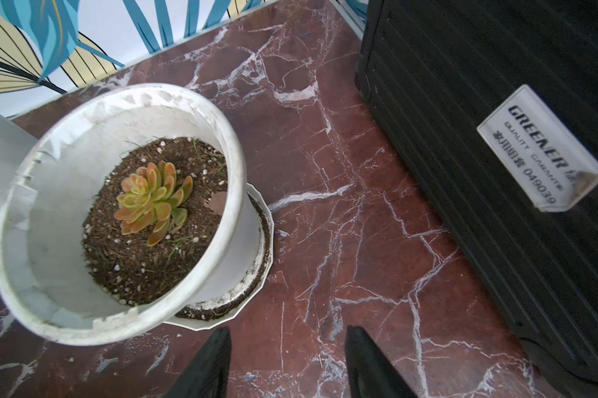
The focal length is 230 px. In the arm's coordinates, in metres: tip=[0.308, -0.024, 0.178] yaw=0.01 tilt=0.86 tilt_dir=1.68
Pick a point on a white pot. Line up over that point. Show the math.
White pot: at (54, 298)
Going straight down, the gripper lands at: (305, 320)
Offset right in the image ≈ -0.149 m
Offset up in the image ≈ 0.014 m
Image right, in the arm's axes = (cos(yaw), sin(yaw)) = (cos(0.01), sin(0.01)) = (1.000, 0.010)
Image up, in the arm's axes = (-sin(yaw), cos(yaw)) = (-0.010, 1.000)
Move = offset right × image right + offset up × image up = -0.149 × (1.000, 0.010) + 0.014 × (-0.010, 1.000) = (-0.149, 0.013) m
New position = tip + move = (0.308, -0.024) + (-0.149, 0.013) = (0.159, -0.011) m
Distance to move = √((-0.149)² + 0.013²) = 0.150 m
Lined up to begin with (within 0.02 m)? 0.150 ≥ 0.02, so no
